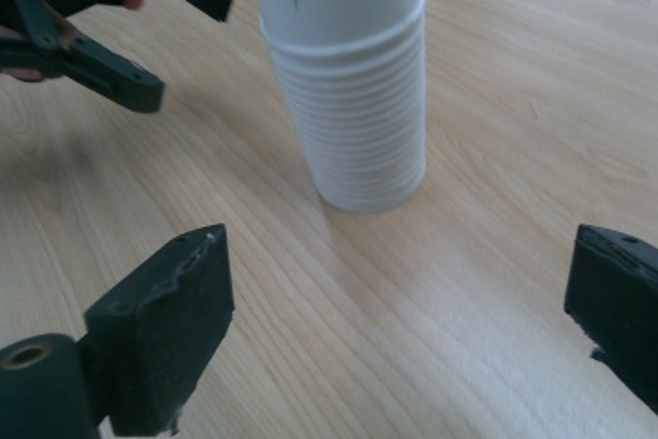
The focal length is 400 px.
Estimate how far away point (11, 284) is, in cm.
24.4
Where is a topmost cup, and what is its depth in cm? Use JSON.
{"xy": [306, 22], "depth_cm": 14.6}
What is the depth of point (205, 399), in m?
0.190
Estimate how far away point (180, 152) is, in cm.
29.3
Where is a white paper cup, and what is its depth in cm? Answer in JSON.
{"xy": [346, 44], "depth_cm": 15.0}
